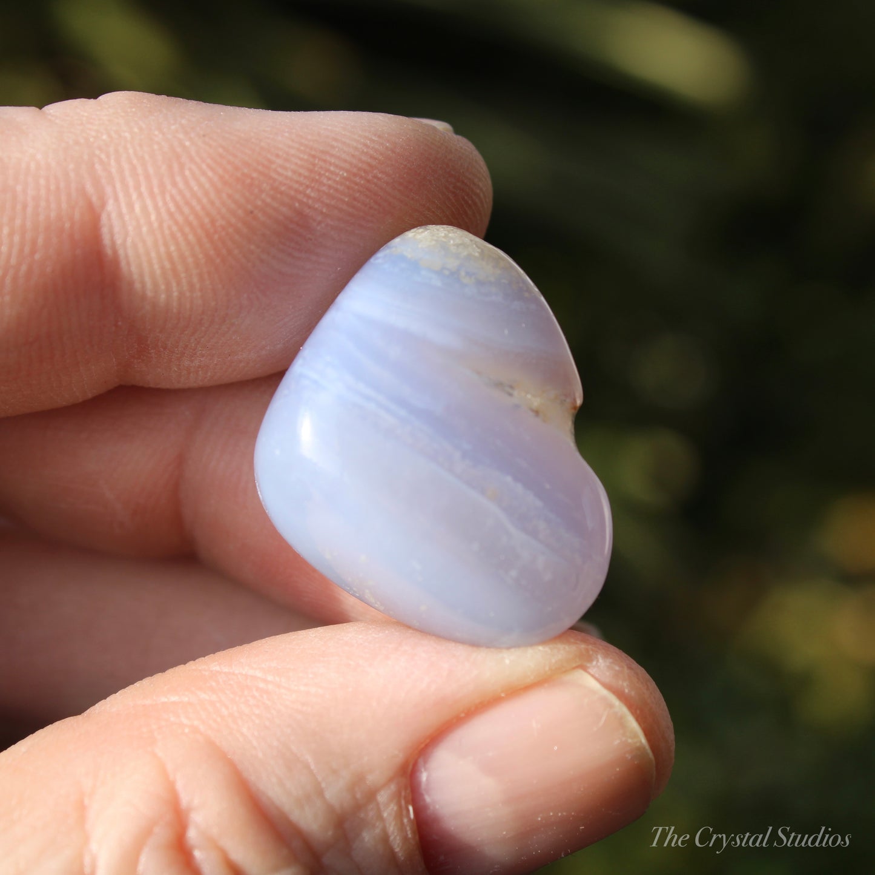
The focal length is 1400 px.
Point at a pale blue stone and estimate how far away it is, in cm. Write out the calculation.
Position in the image: (441, 449)
Edge pixels: (381, 249), (501, 645)
Size in pixels = √((501 − 381)² + (645 − 249)²) = 414 px
True size ≈ 2.4 cm
Depth = focal length × true size / size in pixels = 1400 × 2.4 / 414 = 8.1 cm
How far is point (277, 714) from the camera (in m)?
0.08
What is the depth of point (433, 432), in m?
0.08
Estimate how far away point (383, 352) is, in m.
0.08
